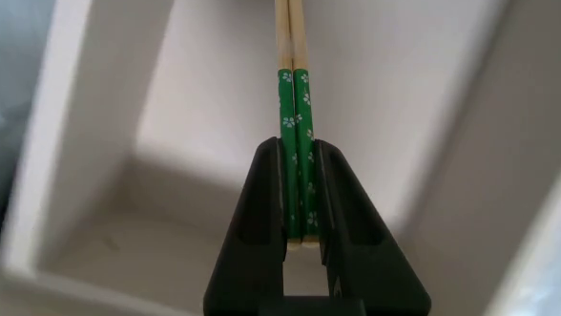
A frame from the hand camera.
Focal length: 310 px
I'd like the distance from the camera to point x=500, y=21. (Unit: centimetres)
Point x=500, y=21 is at a depth of 30.5 centimetres.

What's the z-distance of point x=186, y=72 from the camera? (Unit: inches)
The estimated depth of point x=186, y=72 from the camera is 12.3 inches.

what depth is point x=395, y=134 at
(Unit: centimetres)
Point x=395, y=134 sits 33.6 centimetres from the camera.

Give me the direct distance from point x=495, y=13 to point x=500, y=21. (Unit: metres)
From point x=495, y=13 to point x=500, y=21 it is 0.009 metres.

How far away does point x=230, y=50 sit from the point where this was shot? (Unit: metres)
Point x=230, y=50 sits 0.307 metres from the camera.

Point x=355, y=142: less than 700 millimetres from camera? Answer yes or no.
yes

